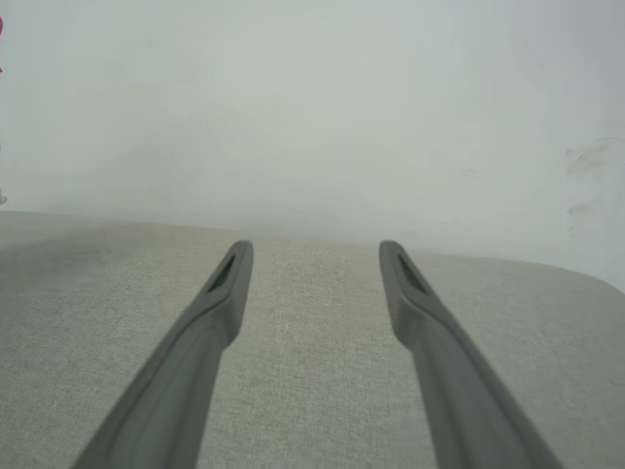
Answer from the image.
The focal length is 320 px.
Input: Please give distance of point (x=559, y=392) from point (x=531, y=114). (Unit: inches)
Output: 16.2
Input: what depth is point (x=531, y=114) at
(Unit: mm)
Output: 480
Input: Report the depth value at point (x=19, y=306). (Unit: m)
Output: 0.312
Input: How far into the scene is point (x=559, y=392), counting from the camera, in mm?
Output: 256
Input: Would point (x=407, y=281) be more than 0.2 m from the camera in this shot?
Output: nope
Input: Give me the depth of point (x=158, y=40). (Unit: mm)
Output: 511
